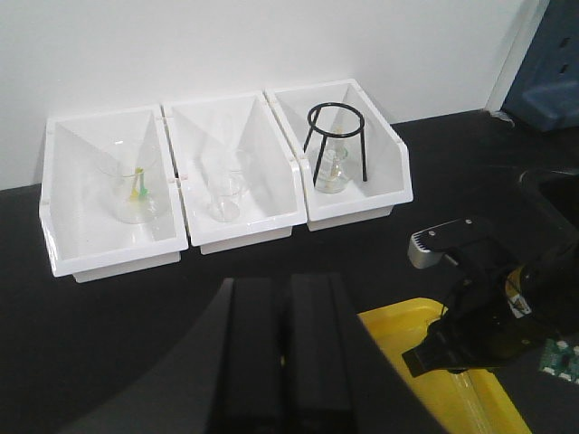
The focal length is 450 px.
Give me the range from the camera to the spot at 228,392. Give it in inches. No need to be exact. 3 in
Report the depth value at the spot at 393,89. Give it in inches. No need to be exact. 31 in
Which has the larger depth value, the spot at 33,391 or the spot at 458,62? The spot at 458,62
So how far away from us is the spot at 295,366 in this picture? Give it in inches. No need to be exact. 3 in
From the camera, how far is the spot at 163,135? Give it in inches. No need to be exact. 24 in
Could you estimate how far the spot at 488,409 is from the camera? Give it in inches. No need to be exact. 19 in
